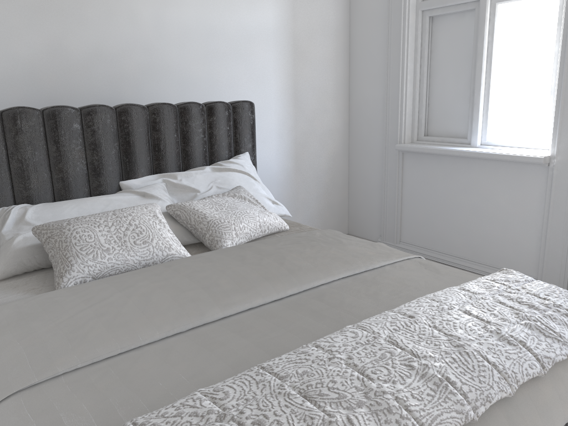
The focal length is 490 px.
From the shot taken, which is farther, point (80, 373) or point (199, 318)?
point (199, 318)

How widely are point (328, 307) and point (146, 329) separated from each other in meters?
0.53

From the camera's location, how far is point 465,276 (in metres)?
1.78

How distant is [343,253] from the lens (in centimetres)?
189

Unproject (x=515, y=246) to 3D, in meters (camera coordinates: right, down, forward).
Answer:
(1.45, 0.22, 3.09)

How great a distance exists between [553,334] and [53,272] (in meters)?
1.74

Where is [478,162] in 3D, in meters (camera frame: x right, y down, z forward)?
(1.27, -0.32, 3.20)

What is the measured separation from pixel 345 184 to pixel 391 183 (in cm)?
50

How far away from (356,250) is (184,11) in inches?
79.6

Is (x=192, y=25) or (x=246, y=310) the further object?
(x=192, y=25)

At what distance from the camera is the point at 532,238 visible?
9.82 feet

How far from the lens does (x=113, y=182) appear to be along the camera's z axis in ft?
8.17

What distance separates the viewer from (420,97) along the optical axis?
3.60 meters

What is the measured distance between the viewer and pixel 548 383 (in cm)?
118

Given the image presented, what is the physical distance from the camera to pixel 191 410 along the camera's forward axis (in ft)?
3.12

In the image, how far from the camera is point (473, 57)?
3.22 meters

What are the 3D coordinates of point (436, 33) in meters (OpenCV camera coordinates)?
(1.08, -1.26, 3.48)

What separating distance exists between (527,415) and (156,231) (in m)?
1.43

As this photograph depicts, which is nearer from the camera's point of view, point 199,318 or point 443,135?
point 199,318

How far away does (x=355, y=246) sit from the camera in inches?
79.2

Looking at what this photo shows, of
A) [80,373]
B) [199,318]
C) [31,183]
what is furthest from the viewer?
[31,183]

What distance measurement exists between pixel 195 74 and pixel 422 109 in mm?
1647

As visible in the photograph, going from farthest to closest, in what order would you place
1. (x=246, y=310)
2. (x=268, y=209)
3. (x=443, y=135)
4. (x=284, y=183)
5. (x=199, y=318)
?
(x=284, y=183)
(x=443, y=135)
(x=268, y=209)
(x=246, y=310)
(x=199, y=318)
